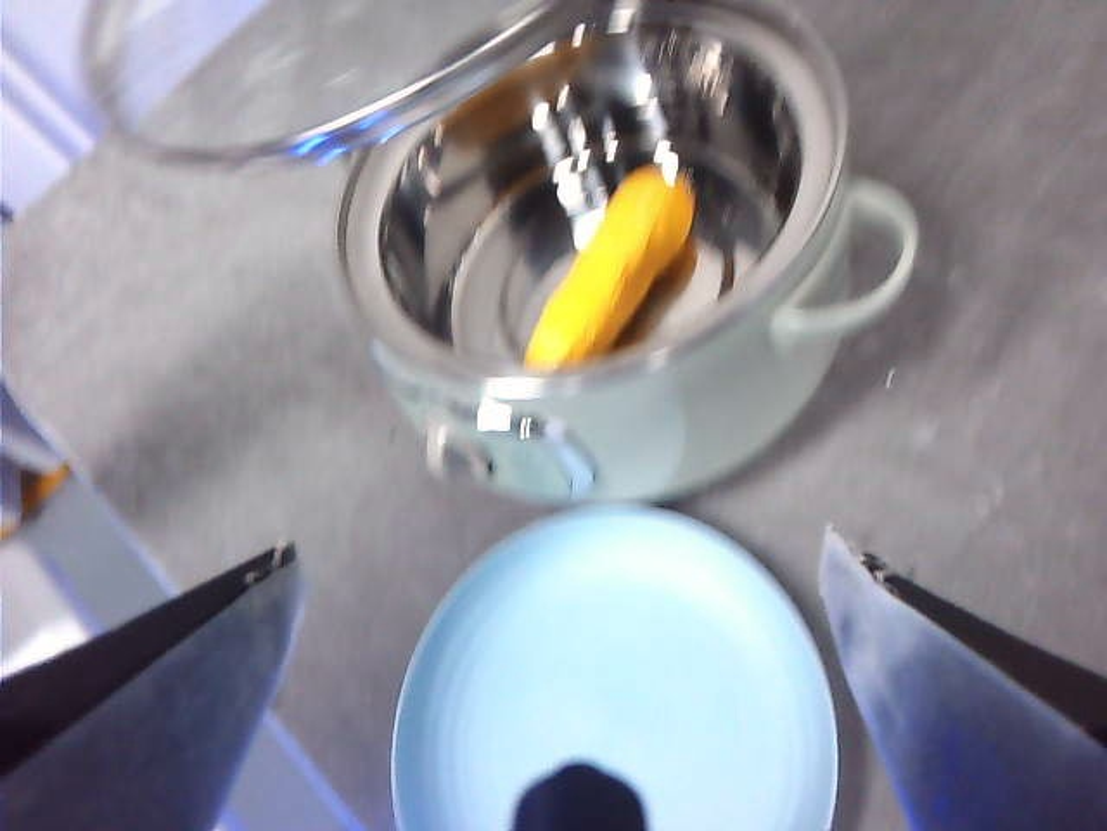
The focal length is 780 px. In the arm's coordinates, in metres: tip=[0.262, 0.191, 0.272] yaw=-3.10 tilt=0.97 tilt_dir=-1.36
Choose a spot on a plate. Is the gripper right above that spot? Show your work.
Plate: at (614, 677)
Where the gripper would land: (694, 783)
Error right in the picture: about -0.034 m
Error up in the picture: about 0.045 m
Picture right, in the arm's axes = (cos(yaw), sin(yaw)) = (cos(-3.10), sin(-3.10)) = (-0.999, -0.042)
Picture up, in the arm's axes = (-sin(yaw), cos(yaw)) = (0.042, -0.999)
Move = error right * picture right + error up * picture up = -0.034 * (-0.999, -0.042) + 0.045 * (0.042, -0.999) = (0.036, -0.044) m
New position = tip + move = (0.262, 0.191) + (0.036, -0.044) = (0.298, 0.147) m
Length of the move = sqrt(0.036^2 + (-0.044)^2) = 0.057 m
Lined up (within 0.02 m)? 0.057 >= 0.02, so no
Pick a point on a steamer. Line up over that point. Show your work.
Steamer: at (692, 418)
Where the gripper would land: (694, 783)
Error right in the picture: about 0.017 m
Error up in the picture: about 0.128 m
Picture right, in the arm's axes = (cos(yaw), sin(yaw)) = (cos(-3.10), sin(-3.10)) = (-0.999, -0.042)
Picture up, in the arm's axes = (-sin(yaw), cos(yaw)) = (0.042, -0.999)
Move = error right * picture right + error up * picture up = 0.017 * (-0.999, -0.042) + 0.128 * (0.042, -0.999) = (-0.012, -0.129) m
New position = tip + move = (0.262, 0.191) + (-0.012, -0.129) = (0.250, 0.062) m
Length of the move = sqrt((-0.012)^2 + (-0.129)^2) = 0.130 m
Lined up before moving (within 0.02 m)? 0.130 >= 0.02, so no
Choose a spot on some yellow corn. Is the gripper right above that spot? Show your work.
Yellow corn: at (609, 264)
Where the gripper would land: (694, 783)
Error right in the picture: about -0.017 m
Error up in the picture: about 0.222 m
Picture right, in the arm's axes = (cos(yaw), sin(yaw)) = (cos(-3.10), sin(-3.10)) = (-0.999, -0.042)
Picture up, in the arm's axes = (-sin(yaw), cos(yaw)) = (0.042, -0.999)
Move = error right * picture right + error up * picture up = -0.017 * (-0.999, -0.042) + 0.222 * (0.042, -0.999) = (0.026, -0.221) m
New position = tip + move = (0.262, 0.191) + (0.026, -0.221) = (0.288, -0.030) m
Length of the move = sqrt(0.026^2 + (-0.221)^2) = 0.223 m
Lined up (within 0.02 m)? 0.223 >= 0.02, so no
